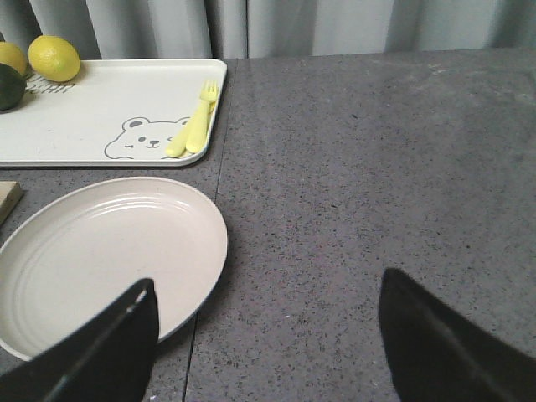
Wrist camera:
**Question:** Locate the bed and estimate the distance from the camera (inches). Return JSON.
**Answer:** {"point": null, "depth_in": null}

